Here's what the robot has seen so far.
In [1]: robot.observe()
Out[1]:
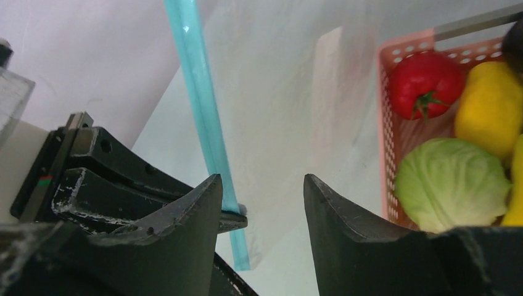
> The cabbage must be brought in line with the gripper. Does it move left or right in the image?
Left
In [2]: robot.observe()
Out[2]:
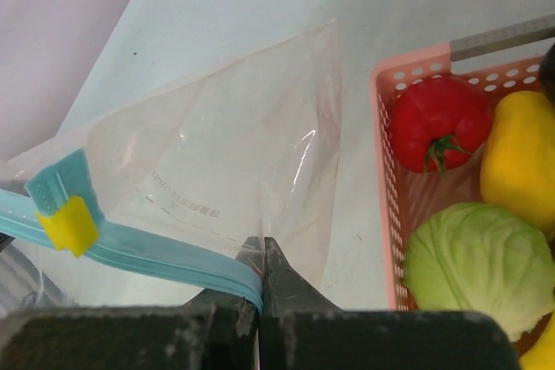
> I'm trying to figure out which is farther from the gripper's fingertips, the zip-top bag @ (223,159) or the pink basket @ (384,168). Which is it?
The zip-top bag
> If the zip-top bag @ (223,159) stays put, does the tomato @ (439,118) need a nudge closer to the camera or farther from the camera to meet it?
Farther
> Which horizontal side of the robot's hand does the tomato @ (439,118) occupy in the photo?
Right
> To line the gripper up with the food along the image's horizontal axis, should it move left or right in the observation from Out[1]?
Right
